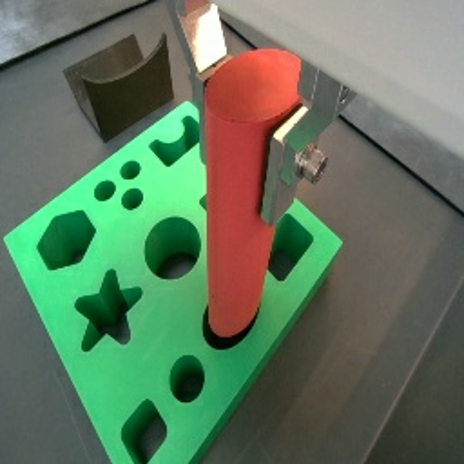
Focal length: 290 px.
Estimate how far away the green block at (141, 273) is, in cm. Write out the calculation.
Real size ≈ 23.0 cm
Edges: (58, 197), (255, 376)
Size in pixels = √((255 − 58)² + (376 − 197)²) = 266 px
Depth = focal length × real size ÷ size in pixels = 290 × 23.0 ÷ 266 = 25.1 cm
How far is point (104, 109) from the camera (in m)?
0.368
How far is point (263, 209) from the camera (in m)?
0.135
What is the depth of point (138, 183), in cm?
29.3
